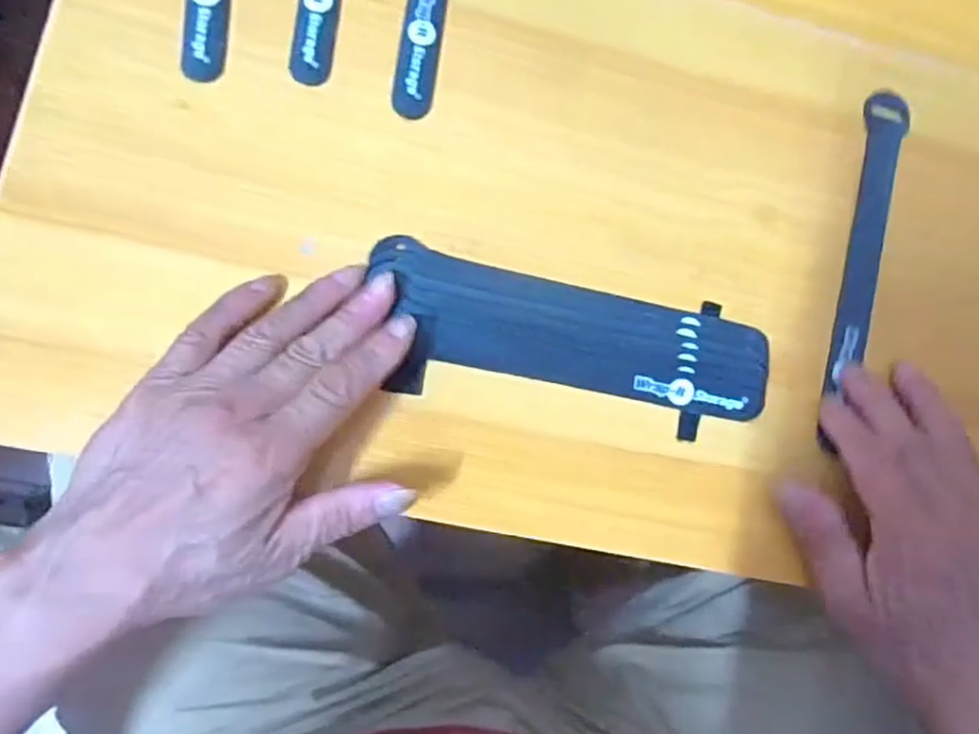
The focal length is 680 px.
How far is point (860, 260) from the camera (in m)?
0.359
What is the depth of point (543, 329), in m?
0.326
